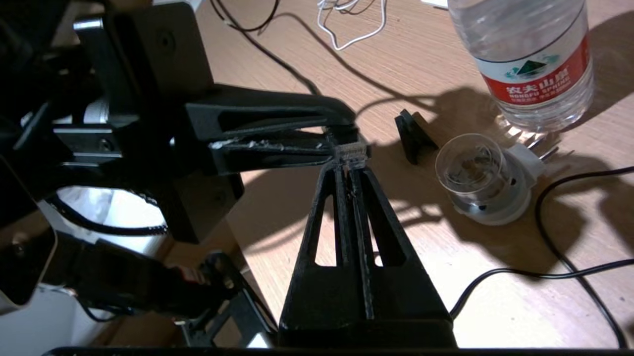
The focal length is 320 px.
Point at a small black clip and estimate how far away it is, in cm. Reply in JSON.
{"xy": [414, 139], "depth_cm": 33.7}
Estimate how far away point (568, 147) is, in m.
0.26
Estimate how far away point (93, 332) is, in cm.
151.2
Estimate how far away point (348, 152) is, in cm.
13.6
